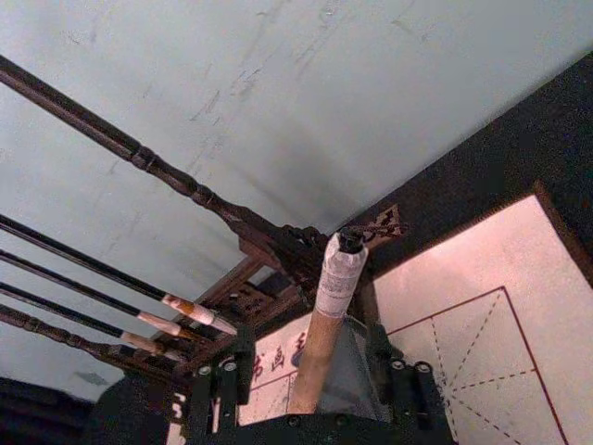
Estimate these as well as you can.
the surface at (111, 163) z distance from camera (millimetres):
361
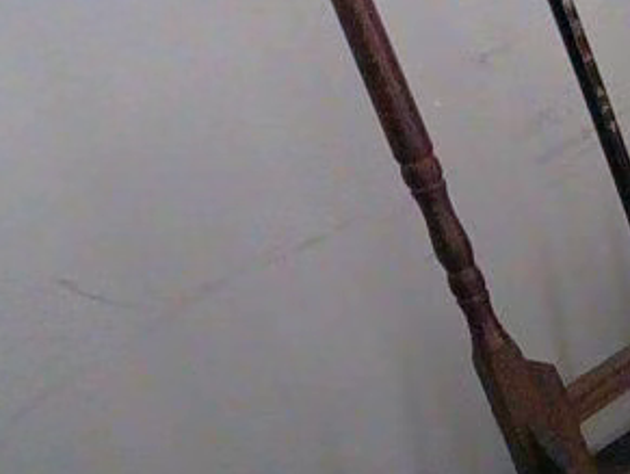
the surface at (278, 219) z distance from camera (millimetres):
386
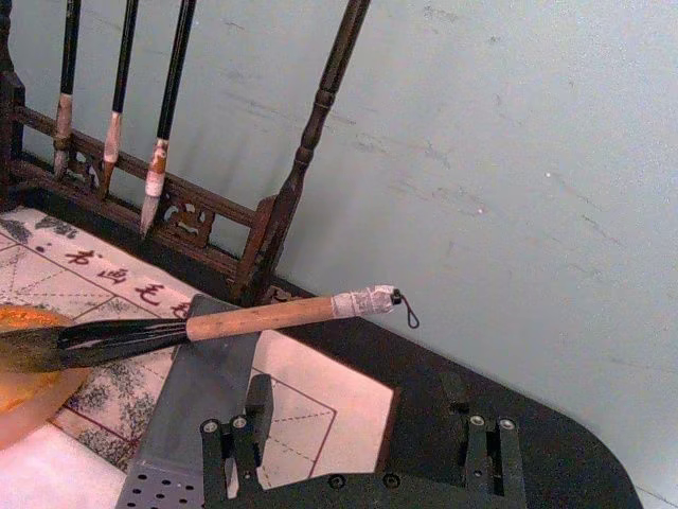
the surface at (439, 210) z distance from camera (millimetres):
393
